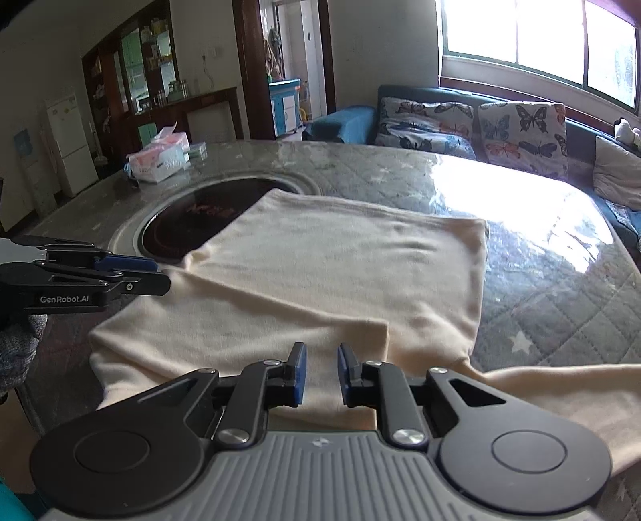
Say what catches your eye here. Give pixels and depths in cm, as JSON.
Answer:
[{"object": "grey quilted table", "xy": [561, 289], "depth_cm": 22.3}, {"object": "cream garment", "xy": [341, 273], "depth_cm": 25.8}]

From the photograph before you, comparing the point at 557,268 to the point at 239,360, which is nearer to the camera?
the point at 239,360

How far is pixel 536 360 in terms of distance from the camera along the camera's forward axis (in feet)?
0.57

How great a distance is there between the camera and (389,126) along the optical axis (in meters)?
1.60

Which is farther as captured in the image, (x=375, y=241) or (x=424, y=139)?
(x=424, y=139)

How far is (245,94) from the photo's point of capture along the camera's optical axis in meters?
2.21

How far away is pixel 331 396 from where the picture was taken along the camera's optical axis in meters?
0.17

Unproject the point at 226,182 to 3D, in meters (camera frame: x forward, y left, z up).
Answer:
(0.480, 0.164, 0.167)

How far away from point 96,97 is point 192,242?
4747mm

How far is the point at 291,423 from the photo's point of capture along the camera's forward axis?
6.12 inches

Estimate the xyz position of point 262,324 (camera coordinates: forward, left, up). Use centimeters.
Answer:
(21.8, 4.4, -3.4)

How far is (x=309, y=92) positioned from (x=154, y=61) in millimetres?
2270

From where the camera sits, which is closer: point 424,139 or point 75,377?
point 75,377

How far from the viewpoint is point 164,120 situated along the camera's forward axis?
1865mm

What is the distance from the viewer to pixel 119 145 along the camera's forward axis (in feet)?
10.37

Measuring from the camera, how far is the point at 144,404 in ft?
0.20

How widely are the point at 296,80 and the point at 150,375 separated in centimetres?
375.1

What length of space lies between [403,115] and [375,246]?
1716mm
